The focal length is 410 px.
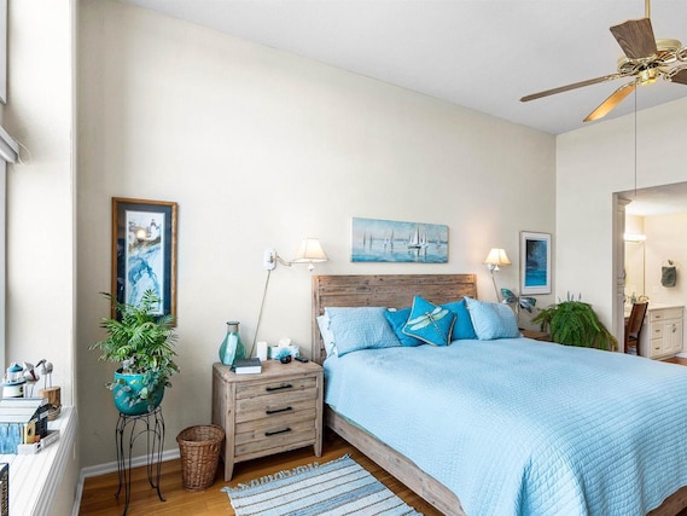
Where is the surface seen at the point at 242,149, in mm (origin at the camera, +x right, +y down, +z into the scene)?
(-757, -816, 3095)

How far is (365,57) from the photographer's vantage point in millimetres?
3345

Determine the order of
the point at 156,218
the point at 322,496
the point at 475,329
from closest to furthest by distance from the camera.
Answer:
the point at 322,496, the point at 156,218, the point at 475,329

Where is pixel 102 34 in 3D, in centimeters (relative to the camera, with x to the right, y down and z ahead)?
(-154, -143, 266)

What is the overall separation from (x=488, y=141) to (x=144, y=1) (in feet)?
11.3

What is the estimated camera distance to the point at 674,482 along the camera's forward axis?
185 centimetres

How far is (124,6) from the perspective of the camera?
108 inches

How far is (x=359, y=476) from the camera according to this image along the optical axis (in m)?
2.57

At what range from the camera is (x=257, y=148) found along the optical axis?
3156mm

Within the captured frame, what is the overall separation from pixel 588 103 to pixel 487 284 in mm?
2110

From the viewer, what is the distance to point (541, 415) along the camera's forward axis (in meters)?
1.75

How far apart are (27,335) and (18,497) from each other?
2.98 ft

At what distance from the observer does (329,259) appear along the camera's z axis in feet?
11.3

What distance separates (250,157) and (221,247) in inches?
28.2

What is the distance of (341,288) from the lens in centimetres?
346

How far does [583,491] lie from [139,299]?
103 inches

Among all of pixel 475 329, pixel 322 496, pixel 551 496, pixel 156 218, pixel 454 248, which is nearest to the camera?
pixel 551 496

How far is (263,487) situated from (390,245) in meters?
2.20

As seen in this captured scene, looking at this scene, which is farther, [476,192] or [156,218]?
[476,192]

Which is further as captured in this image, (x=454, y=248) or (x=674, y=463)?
(x=454, y=248)

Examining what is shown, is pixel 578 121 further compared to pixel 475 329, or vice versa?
pixel 578 121

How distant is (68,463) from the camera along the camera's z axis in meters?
1.95

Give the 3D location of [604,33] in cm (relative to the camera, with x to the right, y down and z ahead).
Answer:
(188, -162, 287)
